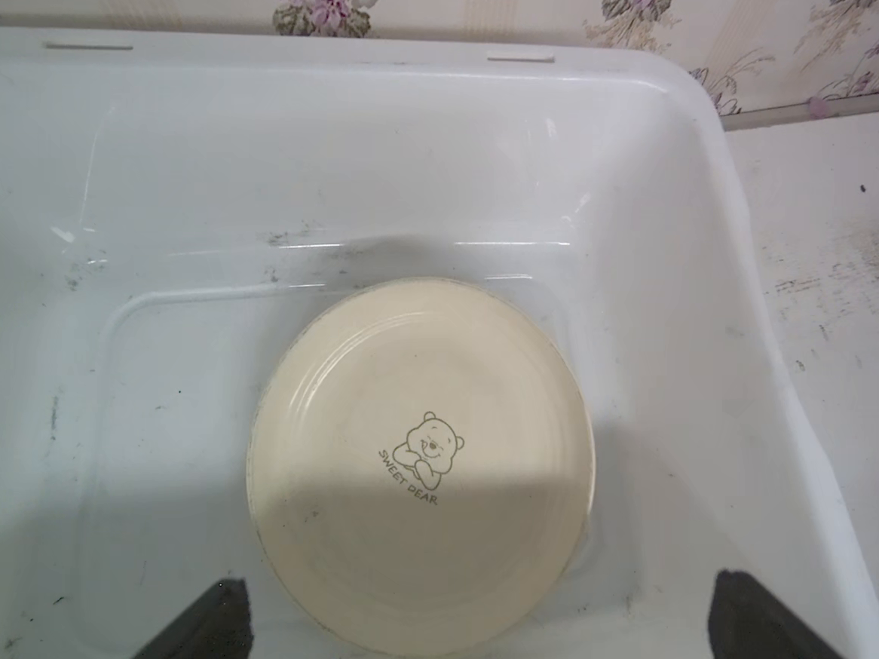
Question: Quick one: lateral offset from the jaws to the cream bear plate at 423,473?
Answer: 3.4 centimetres to the left, approximately.

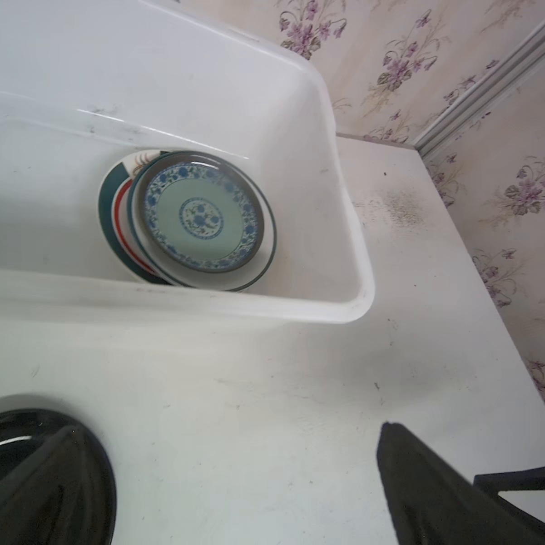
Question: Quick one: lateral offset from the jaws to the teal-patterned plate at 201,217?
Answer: 4.0 centimetres to the left, approximately.

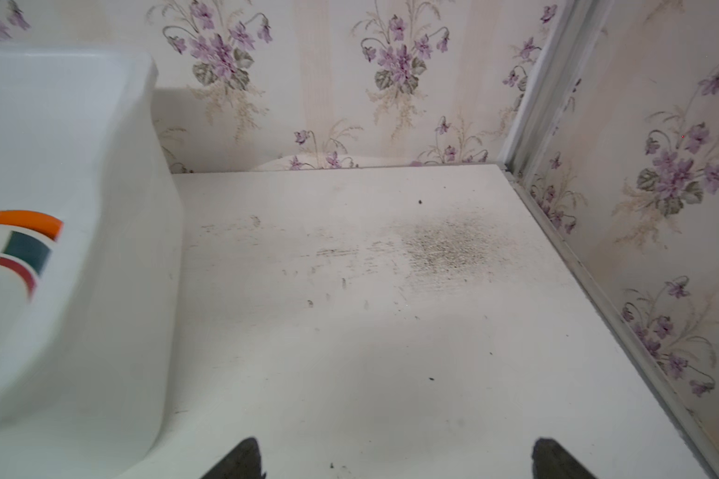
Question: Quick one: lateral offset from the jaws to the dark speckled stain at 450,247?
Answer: 6.7 centimetres to the right, approximately.

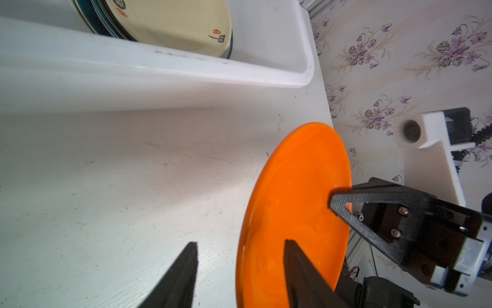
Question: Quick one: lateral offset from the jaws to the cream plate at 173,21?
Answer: 9.3 centimetres to the left, approximately.

